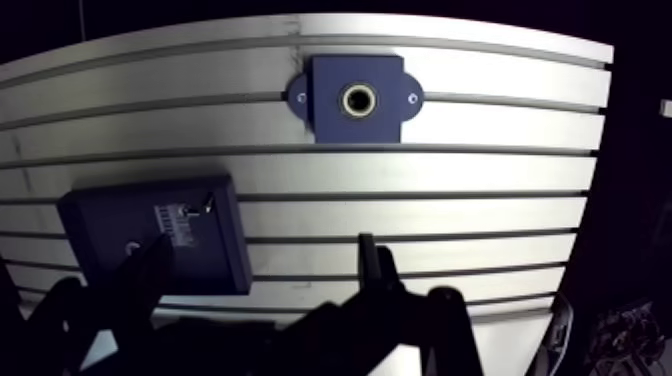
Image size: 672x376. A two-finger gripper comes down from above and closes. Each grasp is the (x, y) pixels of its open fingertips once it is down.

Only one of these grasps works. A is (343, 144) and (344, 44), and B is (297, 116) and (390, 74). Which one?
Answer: A

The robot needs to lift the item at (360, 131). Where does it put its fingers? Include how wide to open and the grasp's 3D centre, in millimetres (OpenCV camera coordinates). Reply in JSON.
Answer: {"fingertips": [[304, 55], [407, 62]], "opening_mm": 88, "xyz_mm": [21, -119, 311]}

